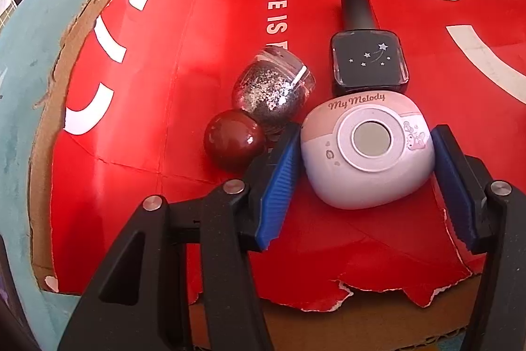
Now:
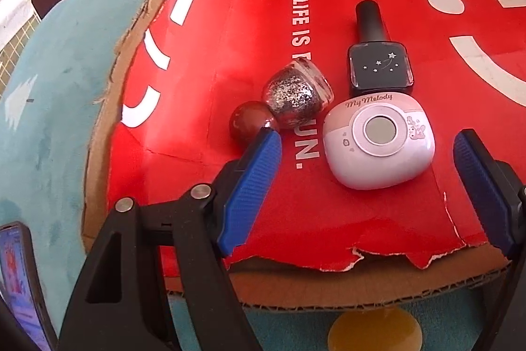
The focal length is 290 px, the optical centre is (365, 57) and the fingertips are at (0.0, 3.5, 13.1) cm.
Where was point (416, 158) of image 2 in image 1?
[413, 172]
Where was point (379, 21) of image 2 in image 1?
[367, 7]
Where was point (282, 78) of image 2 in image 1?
[255, 73]
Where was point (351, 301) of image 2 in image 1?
out of view
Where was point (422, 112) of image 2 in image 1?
[420, 115]
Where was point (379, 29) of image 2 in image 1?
[367, 16]
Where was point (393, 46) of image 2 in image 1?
[383, 35]
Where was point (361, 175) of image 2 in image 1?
[348, 192]
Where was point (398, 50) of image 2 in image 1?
[389, 40]
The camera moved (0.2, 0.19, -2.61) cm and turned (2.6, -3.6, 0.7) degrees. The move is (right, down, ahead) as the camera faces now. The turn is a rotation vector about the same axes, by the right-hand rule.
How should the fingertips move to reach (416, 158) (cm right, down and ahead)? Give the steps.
Match in image 1: (413, 172)
Lens distortion: small
Corrected for the turn = (413, 172) rotated by (-2.6, 3.6, -0.7) degrees = (435, 188)
Disparity in y = 188 - 158 = 30 px
Pixels from centre = 188 - 57 = 131 px
Depth = (focal length * move down - pixels from centre * move ahead) / disparity = (290 * 0.19 - 131 * (-2.61)) / 30 = (55.1 - (-341.91)) / 30 = 397.01 / 30 = 13.2 cm
Right of the camera ≈ 2.4 cm
Down from the camera ≈ 4.9 cm
Offset = (right, down, depth) - fingertips = (2.4, 4.9, 13.2) - (0.0, 3.5, 13.1) = (2.4, 1.4, 0.1) cm
Would the fingertips close on that exact spot? maybe
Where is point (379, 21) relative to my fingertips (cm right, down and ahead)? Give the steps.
Match in image 1: (367, 7)
Lens distortion: small
Corrected for the turn = (367, 7) rotated by (-2.6, 3.6, -0.7) degrees = (385, 20)
Disparity in x = 385 - 379 = 6 px, too small to triangulate
Depth by eye ≈ 18.7 cm
Right of the camera = (x - centre x) * depth / focal length = (379 - 365) * 18.7 / 290 = 0.9 cm
Down from the camera = (y - centre y) * depth / focal length = (21 - 57) * 18.7 / 290 = -2.3 cm
Offset = (right, down, depth) - fingertips = (0.9, -2.3, 18.7) - (0.0, 3.5, 13.1) = (0.9, -5.8, 5.6) cm
Would the fingertips close on that exact spot? no
